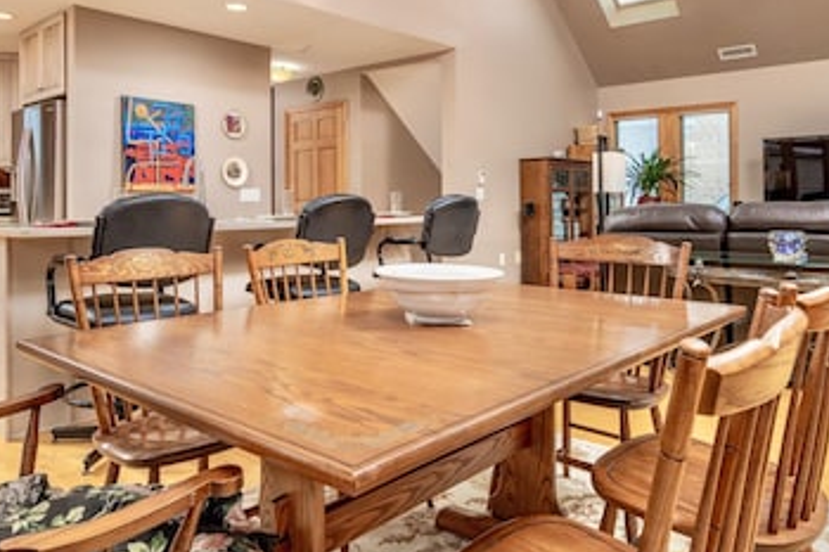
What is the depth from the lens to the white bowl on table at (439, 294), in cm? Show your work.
Edge pixels: (374, 272), (504, 276)
Actual size parallel to the image plane: about 31.2 cm
Size in the image = sqrt((504 - 374)^2 + (276 - 272)^2) = 130 px
Focal length: about 680 px
Depth = focal length * actual size / size in the image = 680 * 31.2 / 130 = 163.2 cm
